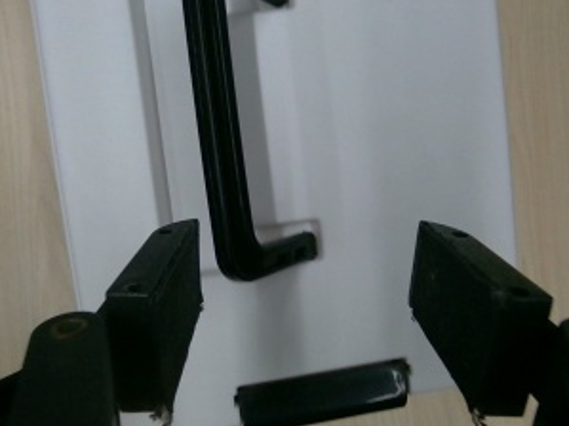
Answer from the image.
Keeping the handle where it is, which way must the end latch be moved to reach it, right or left? -> Left.
In the image, to move the end latch to the handle, is the direction down or up? -> Up.
